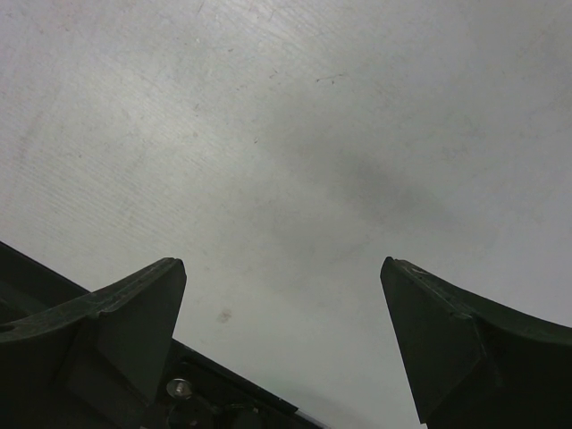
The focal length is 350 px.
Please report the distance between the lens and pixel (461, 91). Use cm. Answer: 27.5 centimetres.
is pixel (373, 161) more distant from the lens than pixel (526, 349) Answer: Yes.
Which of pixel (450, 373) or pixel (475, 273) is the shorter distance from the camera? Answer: Pixel (450, 373).
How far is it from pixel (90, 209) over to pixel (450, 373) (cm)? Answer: 32.0 centimetres.
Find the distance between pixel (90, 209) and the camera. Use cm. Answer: 31.8 centimetres.
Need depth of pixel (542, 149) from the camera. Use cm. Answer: 29.0 centimetres.
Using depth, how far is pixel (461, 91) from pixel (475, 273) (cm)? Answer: 17.0 centimetres.
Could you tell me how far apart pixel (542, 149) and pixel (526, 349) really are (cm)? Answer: 29.9 centimetres.
